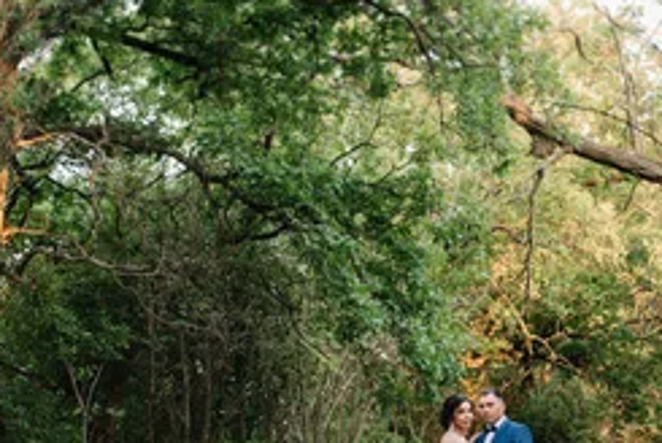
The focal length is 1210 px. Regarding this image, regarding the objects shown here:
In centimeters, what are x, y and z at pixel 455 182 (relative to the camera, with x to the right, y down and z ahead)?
(178, -55, 1731)

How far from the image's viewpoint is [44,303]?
1130cm

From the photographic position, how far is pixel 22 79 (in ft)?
31.1

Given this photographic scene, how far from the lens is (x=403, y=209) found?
12208mm

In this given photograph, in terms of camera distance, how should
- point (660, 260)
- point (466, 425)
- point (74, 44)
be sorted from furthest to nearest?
point (660, 260), point (74, 44), point (466, 425)

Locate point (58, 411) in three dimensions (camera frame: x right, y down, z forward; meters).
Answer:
(-2.60, 1.82, 11.44)

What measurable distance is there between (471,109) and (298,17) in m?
1.94

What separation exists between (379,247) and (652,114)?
462 centimetres

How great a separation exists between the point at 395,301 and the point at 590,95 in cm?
972

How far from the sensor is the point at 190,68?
12563 mm

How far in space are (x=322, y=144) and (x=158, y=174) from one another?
302cm

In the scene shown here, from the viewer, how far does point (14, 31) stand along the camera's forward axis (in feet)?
27.8

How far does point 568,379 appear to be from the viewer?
68.2ft

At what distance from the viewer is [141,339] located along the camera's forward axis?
1144 centimetres

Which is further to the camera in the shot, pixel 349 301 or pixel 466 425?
pixel 349 301

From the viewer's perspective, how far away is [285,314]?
1202 centimetres

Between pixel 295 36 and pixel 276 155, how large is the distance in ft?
3.88

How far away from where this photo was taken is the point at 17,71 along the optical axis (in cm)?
888

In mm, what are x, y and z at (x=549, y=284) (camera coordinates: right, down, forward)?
(3544, 1034, 19548)

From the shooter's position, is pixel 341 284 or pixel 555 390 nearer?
pixel 341 284

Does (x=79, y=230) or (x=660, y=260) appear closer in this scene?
(x=79, y=230)

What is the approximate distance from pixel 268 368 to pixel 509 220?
7.58 meters

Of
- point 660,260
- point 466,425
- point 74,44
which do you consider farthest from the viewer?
point 660,260
